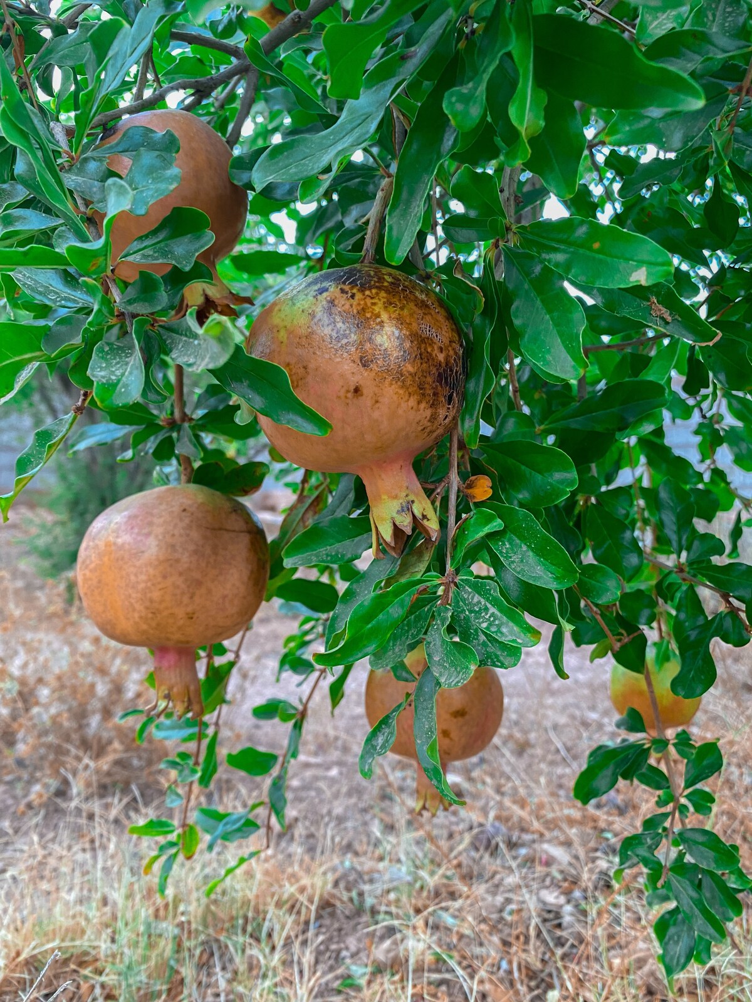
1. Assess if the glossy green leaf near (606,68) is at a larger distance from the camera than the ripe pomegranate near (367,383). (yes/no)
no
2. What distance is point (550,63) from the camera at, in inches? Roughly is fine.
14 in
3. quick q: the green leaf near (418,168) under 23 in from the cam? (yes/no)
yes
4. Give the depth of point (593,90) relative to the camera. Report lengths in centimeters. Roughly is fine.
35 cm
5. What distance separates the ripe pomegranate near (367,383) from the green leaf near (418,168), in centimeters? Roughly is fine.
8 cm
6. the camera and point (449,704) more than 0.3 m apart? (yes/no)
yes
